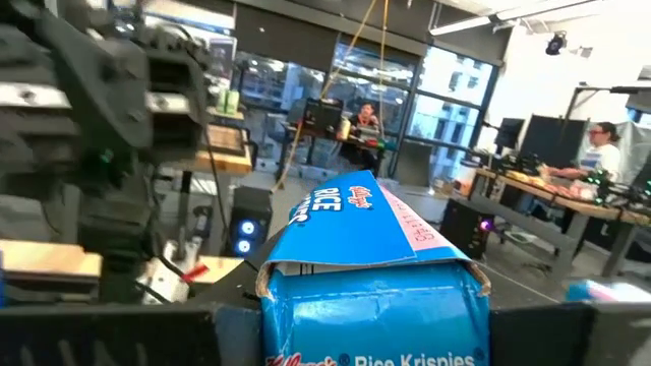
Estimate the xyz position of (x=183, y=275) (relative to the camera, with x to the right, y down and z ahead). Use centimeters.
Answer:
(-20.7, 14.0, 48.5)

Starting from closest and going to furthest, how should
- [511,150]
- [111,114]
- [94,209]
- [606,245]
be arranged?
[111,114] < [94,209] < [606,245] < [511,150]

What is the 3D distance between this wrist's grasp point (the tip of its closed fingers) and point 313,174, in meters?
4.505

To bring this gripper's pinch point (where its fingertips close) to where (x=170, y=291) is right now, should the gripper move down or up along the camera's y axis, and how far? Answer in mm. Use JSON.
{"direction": "down", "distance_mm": 138}

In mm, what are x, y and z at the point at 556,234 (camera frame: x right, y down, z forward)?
(1944, 454, 2720)

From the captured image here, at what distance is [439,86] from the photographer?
15.610 ft

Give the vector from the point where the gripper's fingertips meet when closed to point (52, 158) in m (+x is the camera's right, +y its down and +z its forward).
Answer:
(-0.156, -0.030, 0.066)

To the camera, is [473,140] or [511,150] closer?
[511,150]

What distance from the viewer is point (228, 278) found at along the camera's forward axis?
67 millimetres

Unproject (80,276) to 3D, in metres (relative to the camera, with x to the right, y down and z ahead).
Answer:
(-0.343, 0.136, 0.460)

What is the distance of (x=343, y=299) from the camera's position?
0.197 ft

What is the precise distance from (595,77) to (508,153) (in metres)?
1.503

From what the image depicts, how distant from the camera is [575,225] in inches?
101.71

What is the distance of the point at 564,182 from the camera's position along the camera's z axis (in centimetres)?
284.4

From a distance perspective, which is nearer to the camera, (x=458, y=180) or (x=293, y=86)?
(x=293, y=86)

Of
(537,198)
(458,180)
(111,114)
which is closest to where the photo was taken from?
(111,114)

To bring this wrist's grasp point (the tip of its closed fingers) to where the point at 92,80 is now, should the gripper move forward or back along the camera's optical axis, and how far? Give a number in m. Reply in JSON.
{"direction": "forward", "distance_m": 0.045}

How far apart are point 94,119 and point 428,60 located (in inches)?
199.16

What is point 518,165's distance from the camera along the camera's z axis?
3.359m

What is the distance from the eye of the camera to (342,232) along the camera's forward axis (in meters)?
0.075

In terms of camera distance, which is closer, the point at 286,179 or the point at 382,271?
the point at 382,271

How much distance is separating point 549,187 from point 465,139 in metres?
2.342

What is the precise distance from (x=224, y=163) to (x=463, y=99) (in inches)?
171.21

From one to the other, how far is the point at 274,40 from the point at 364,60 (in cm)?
123.8

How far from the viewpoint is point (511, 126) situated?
372.7cm

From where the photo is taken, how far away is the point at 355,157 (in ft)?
15.017

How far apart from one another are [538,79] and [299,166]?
344.8 centimetres
